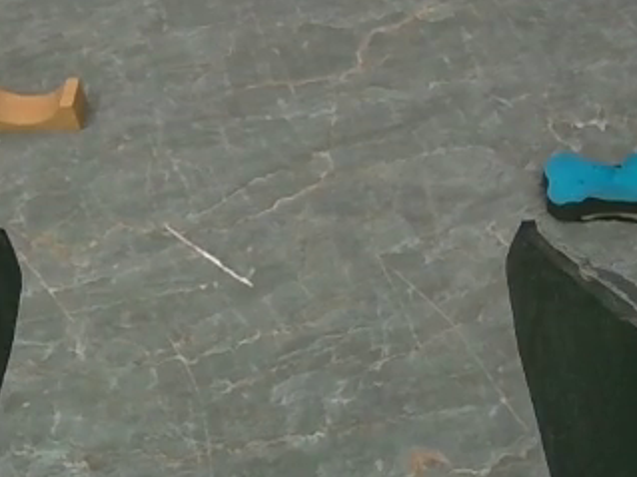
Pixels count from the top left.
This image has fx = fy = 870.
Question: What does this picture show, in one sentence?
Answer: It shows a grey veined surface seen between two dark gripper fingers, with a tan curved block and a blue and black object partly in view near the edges.

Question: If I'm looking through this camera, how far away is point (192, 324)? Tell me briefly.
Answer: Somewhere near 48.6 cm.

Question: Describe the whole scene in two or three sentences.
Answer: A grey, stone-patterned surface with pale and brownish veins fills most of the view. A tan block with a curved hollow in its top is at the upper left, and a blue object with a black underside is at the upper right. Dark gripper fingers come in at the left and right edges, and a thin whitish line lies on the surface between them.

